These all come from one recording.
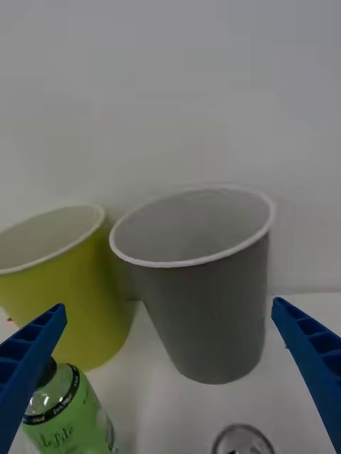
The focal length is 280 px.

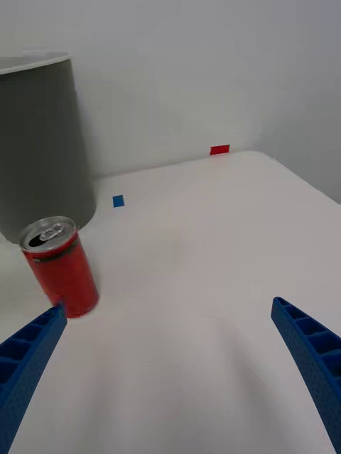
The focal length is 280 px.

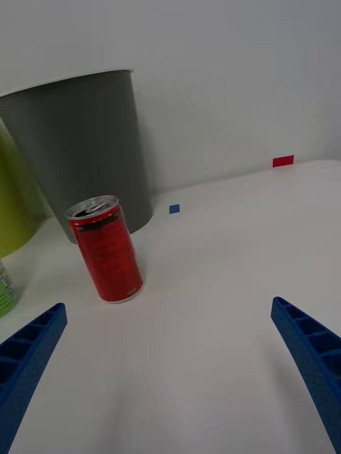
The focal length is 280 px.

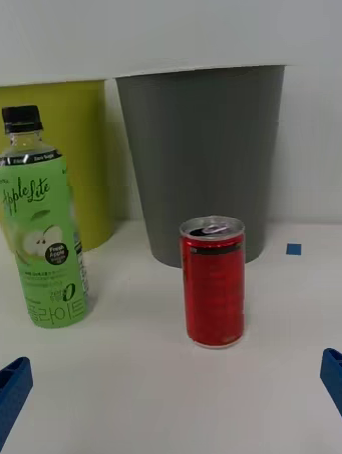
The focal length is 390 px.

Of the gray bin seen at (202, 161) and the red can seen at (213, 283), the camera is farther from the gray bin.
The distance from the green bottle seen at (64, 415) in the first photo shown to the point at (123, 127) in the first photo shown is 355 mm.
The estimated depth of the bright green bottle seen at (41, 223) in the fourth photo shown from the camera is 349 mm.
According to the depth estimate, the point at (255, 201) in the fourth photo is 478 mm from the camera.
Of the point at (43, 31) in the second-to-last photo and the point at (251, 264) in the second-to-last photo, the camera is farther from the point at (43, 31) in the second-to-last photo.
